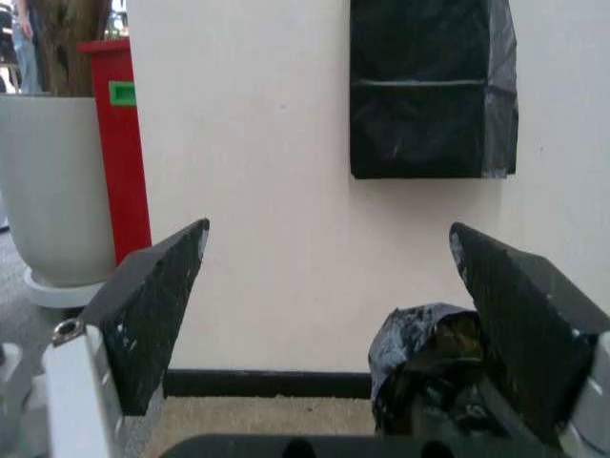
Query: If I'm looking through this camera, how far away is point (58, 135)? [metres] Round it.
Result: It's 0.76 metres away.
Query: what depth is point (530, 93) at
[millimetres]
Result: Roughly 563 millimetres from the viewpoint.
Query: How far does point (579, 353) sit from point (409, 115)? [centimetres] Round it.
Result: Around 51 centimetres.
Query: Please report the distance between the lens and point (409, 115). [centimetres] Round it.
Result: Somewhere near 54 centimetres.
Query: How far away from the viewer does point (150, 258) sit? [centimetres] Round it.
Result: I'd estimate 9 centimetres.
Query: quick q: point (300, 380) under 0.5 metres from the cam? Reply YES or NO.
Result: NO
